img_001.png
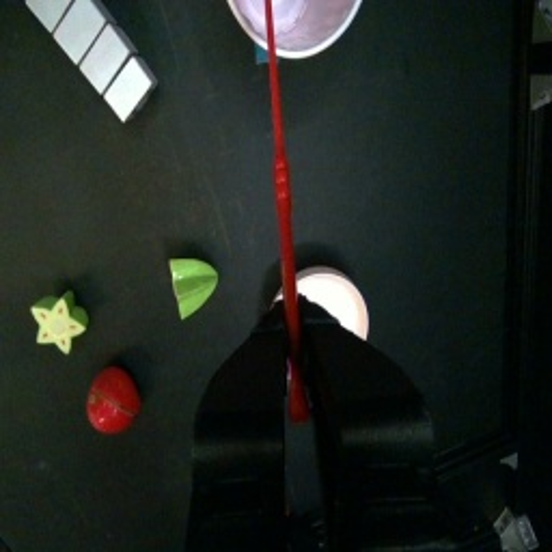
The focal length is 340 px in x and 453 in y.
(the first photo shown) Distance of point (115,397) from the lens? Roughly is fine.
The distance between the lens and point (115,397) is 35 cm.
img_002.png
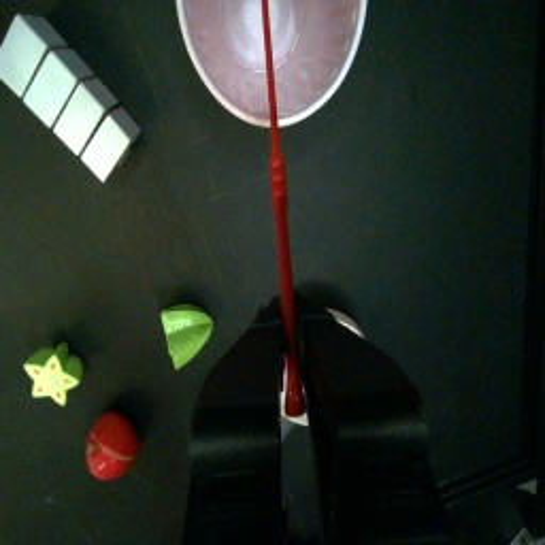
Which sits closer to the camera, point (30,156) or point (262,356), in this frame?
In this photo, of point (30,156) and point (262,356), the one closer to the camera is point (262,356).
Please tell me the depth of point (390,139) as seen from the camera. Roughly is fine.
The distance from the camera to point (390,139) comes out to 31 cm.
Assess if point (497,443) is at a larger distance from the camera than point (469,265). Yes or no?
yes
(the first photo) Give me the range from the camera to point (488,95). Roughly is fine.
The camera sees point (488,95) at a depth of 36 cm.
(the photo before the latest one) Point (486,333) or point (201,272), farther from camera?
Of point (486,333) and point (201,272), the more remote from the camera is point (486,333).
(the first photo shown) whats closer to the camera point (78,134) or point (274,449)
When point (78,134) and point (274,449) are compared by distance to the camera, the closer is point (274,449).
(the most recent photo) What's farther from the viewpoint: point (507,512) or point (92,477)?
Of point (507,512) and point (92,477), the more distant from the viewpoint is point (507,512).
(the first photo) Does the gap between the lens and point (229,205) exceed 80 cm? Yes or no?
no
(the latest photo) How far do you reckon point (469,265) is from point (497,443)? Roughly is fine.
As the crow flies, point (469,265) to point (497,443) is 23 cm.
